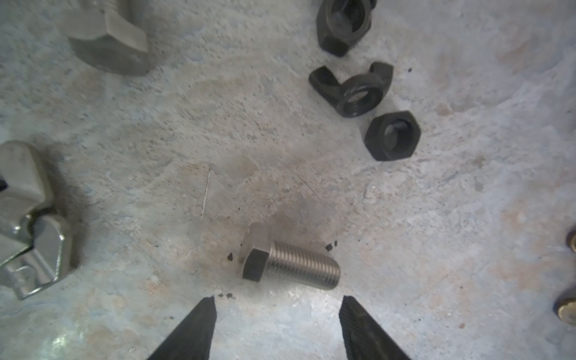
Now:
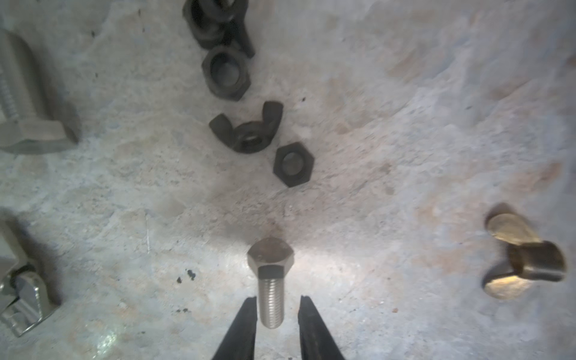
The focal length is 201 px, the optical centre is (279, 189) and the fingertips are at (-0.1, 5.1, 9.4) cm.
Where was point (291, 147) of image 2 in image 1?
[400, 114]
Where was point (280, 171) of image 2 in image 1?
[381, 140]
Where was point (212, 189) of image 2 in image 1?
[292, 152]
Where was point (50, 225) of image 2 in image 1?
[89, 164]
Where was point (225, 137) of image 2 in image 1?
[327, 91]
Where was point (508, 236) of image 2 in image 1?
out of view
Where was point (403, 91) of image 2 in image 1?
[510, 81]
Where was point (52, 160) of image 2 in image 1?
[111, 85]
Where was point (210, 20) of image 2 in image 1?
out of view
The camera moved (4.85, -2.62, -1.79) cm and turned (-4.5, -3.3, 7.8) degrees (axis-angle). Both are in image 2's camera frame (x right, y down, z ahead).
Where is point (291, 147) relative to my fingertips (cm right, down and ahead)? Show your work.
In image 1: (400, 114)
Lens distortion: small
With the camera's turn undone = (400, 114) rotated by (4.5, 3.3, -7.8) degrees = (408, 74)
Disparity in x = 408 - 291 = 117 px
Pixels from centre = 408 - 279 = 129 px
Depth = (focal length · move right - pixels from centre · move ahead) / disparity = (201 · 4.85 - 129 · (-1.79)) / 117 = (974.85 - (-230.91)) / 117 = 1205.76 / 117 = 10.3 cm
Right of the camera ≈ 0.6 cm
Down from the camera ≈ -2.0 cm
From the fingertips = (right, down, depth) - fingertips = (0.6, -2.0, 10.3) - (-0.1, 5.1, 9.4) = (0.7, -7.1, 0.9) cm
Between the fingers? no
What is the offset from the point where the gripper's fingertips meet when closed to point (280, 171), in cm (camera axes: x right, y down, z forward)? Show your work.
In image 1: (381, 140)
Lens distortion: small
With the camera's turn undone = (381, 140) rotated by (4.5, 3.3, -7.8) degrees = (390, 106)
Disparity in x = 390 - 280 = 110 px
Pixels from centre = 390 - 279 = 111 px
Depth = (focal length · move right - pixels from centre · move ahead) / disparity = (201 · 4.85 - 111 · (-1.79)) / 110 = (974.85 - (-198.69)) / 110 = 1173.54 / 110 = 10.7 cm
Right of the camera = (x - centre x) · depth / focal length = (280 - 279) · 10.7 / 201 = 0.1 cm
Down from the camera = (y - centre y) · depth / focal length = (171 - 189) · 10.7 / 201 = -1.0 cm
From the fingertips = (right, down, depth) - fingertips = (0.1, -1.0, 10.7) - (-0.1, 5.1, 9.4) = (0.2, -6.1, 1.3) cm
Between the fingers? no
